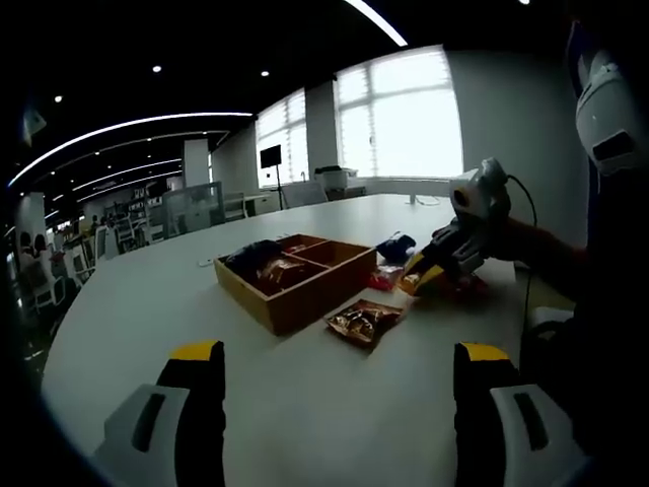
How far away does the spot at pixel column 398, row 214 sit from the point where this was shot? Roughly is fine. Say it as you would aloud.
ninety-one centimetres
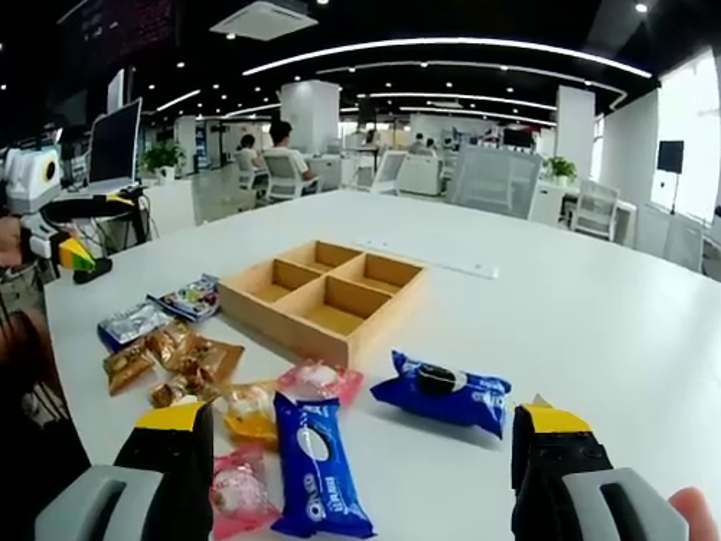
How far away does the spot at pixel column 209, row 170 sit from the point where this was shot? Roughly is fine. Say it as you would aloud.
five hundred four centimetres
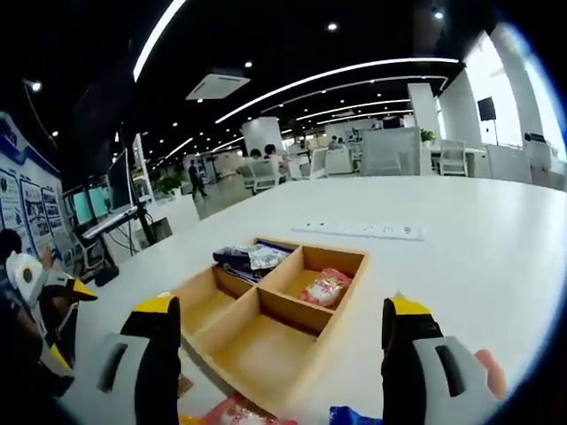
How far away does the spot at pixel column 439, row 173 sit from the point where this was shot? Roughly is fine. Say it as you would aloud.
two hundred nine centimetres
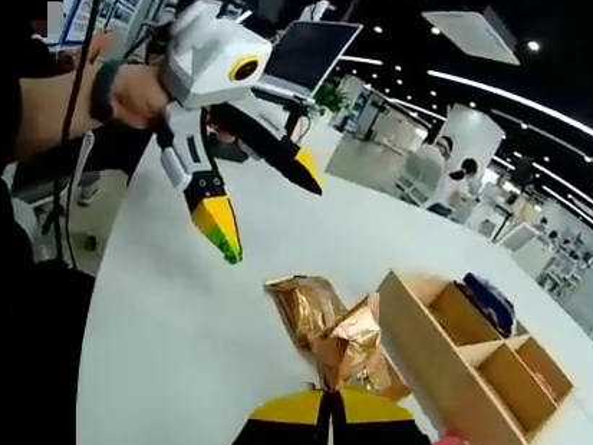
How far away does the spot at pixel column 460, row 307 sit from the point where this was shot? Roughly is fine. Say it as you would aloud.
twenty-nine centimetres
